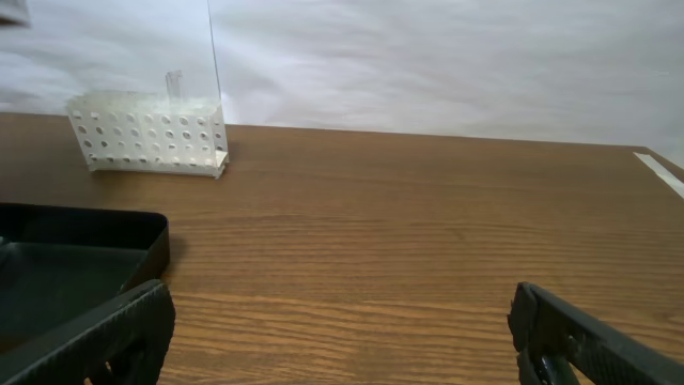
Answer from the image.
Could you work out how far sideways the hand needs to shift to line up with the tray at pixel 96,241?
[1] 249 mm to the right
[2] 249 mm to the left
[2] 249 mm to the left

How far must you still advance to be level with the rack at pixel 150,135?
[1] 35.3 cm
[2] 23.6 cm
[1] 35.3 cm

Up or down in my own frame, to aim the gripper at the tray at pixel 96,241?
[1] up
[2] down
[2] down

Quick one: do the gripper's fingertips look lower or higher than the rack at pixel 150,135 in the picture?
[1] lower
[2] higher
[1] lower

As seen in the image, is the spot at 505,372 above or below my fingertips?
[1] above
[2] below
[2] below

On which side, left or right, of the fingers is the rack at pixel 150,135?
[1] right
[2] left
[2] left

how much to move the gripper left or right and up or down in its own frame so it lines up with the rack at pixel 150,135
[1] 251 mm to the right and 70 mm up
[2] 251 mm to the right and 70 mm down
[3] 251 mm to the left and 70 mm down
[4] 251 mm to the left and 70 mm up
[3] 251 mm to the left and 70 mm down

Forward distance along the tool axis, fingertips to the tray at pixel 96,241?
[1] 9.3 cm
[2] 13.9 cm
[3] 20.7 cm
[3] 20.7 cm

